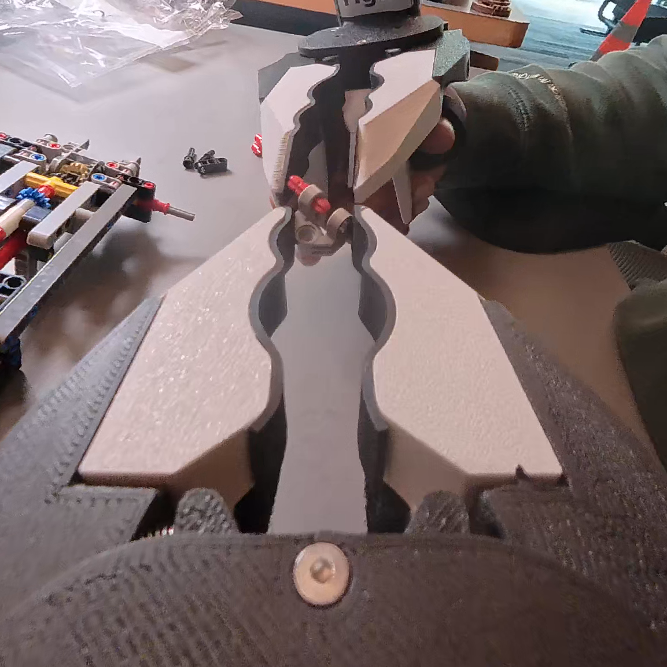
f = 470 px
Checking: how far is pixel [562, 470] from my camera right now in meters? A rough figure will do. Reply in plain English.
Around 0.07 m.
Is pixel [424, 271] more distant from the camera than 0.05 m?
Yep
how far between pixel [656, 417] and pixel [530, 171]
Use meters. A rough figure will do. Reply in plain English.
0.17 m
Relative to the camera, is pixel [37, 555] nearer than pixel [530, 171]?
Yep
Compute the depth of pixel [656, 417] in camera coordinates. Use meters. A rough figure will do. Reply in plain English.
Depth: 0.24 m.
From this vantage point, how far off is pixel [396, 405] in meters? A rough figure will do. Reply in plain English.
Roughly 0.08 m from the viewpoint.
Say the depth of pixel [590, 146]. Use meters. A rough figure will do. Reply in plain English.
That's 0.31 m.
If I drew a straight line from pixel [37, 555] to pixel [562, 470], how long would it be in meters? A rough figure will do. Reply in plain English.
Estimated: 0.07 m.
